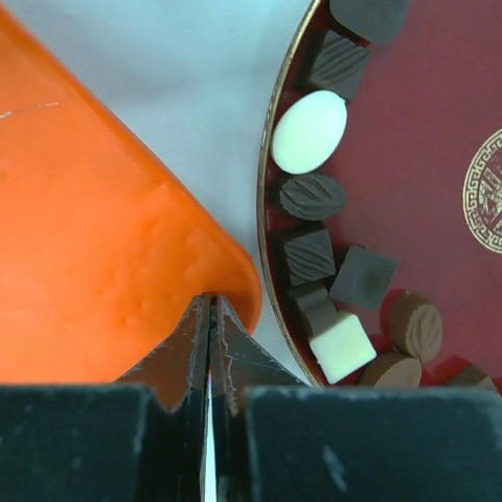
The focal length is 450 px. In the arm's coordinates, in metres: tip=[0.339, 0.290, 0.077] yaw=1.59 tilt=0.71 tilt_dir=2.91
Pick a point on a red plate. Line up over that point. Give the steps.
Red plate: pixel (495, 167)
Where the gripper would land: (207, 300)
Gap right in the image ≈ 0.162 m
Gap up in the image ≈ 0.043 m
Image right, in the arm's axes = (cos(yaw), sin(yaw)) = (cos(1.59), sin(1.59)) = (-0.019, 1.000)
Image up, in the arm's axes = (-sin(yaw), cos(yaw)) = (-1.000, -0.019)
Move = gap right * image right + gap up * image up = 0.162 * (-0.019, 1.000) + 0.043 * (-1.000, -0.019) = (-0.046, 0.161) m
New position = tip + move = (0.339, 0.290) + (-0.046, 0.161) = (0.293, 0.451) m
Length of the move = sqrt((-0.046)^2 + 0.161^2) = 0.167 m
Already lined up (within 0.02 m)? 0.167 >= 0.02, so no
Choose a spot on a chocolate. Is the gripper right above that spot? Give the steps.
Chocolate: pixel (359, 288)
Where the gripper would land: (207, 300)
Gap right in the image ≈ 0.082 m
Gap up in the image ≈ -0.013 m, ignoring height (the point only appears above the landing spot because of the viewpoint)
Image right, in the arm's axes = (cos(yaw), sin(yaw)) = (cos(1.59), sin(1.59)) = (-0.019, 1.000)
Image up, in the arm's axes = (-sin(yaw), cos(yaw)) = (-1.000, -0.019)
Move = gap right * image right + gap up * image up = 0.082 * (-0.019, 1.000) + (-0.013) * (-1.000, -0.019) = (0.011, 0.082) m
New position = tip + move = (0.339, 0.290) + (0.011, 0.082) = (0.350, 0.372) m
Length of the move = sqrt(0.011^2 + 0.082^2) = 0.083 m
Lined up (within 0.02 m)? 0.083 >= 0.02, so no
